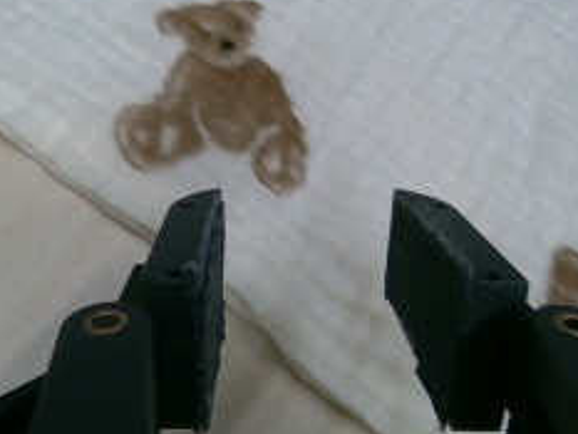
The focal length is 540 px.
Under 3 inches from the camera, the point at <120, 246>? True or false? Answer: false
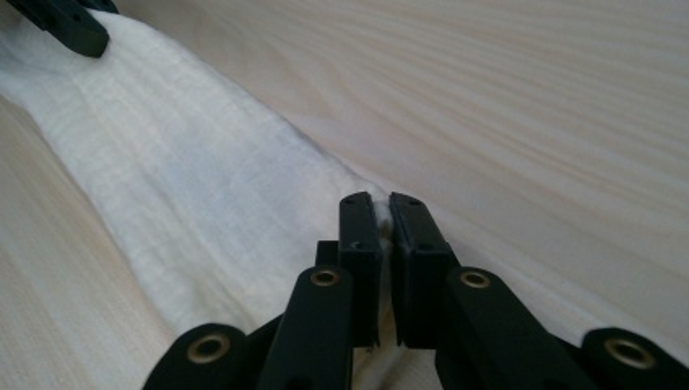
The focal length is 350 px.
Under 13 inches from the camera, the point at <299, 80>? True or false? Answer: true
